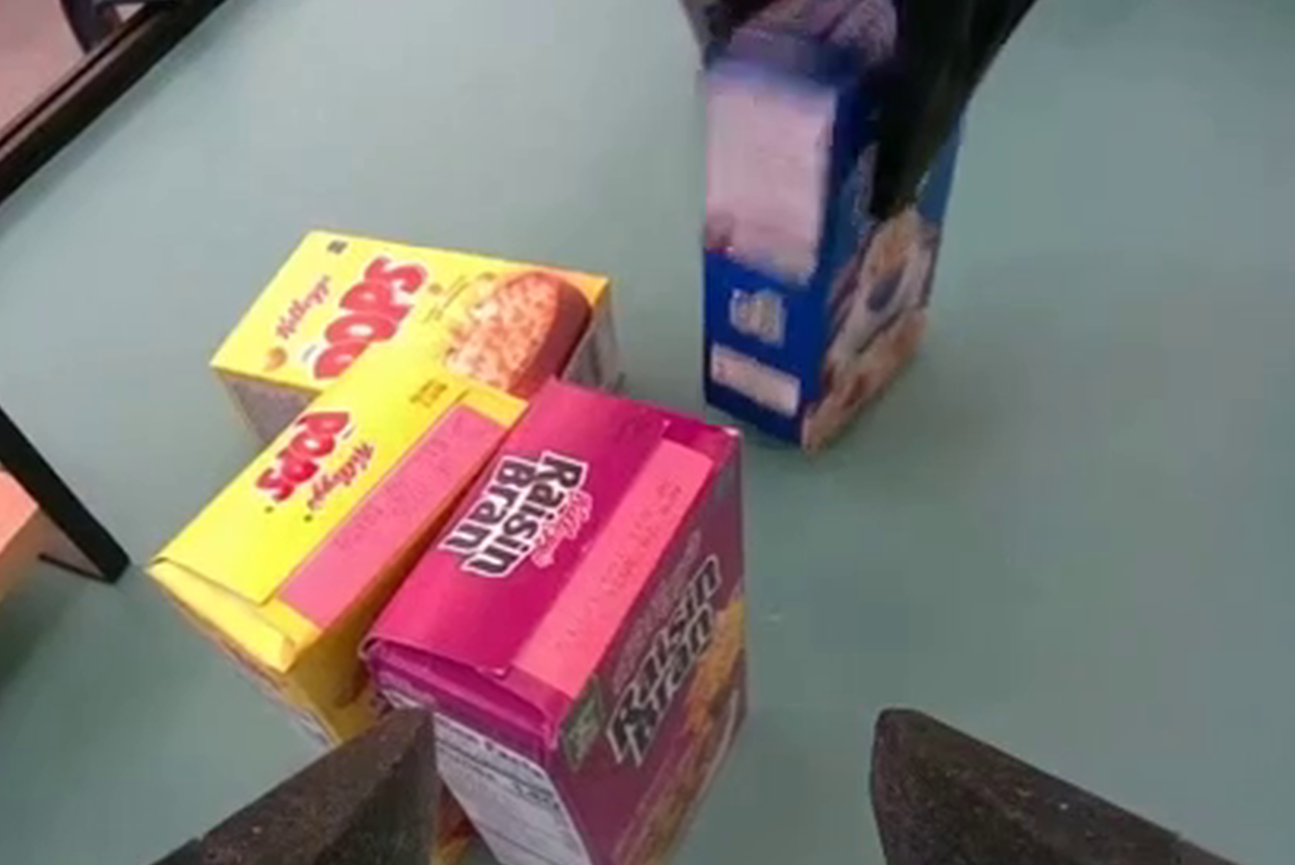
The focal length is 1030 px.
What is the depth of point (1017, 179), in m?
0.398
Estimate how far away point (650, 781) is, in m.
0.227
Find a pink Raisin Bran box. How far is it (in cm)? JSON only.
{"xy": [558, 632], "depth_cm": 17.5}
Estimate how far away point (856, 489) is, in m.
0.331
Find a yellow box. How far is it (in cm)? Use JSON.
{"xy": [368, 305], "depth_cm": 35.0}
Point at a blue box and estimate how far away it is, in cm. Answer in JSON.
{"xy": [818, 274], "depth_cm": 28.0}
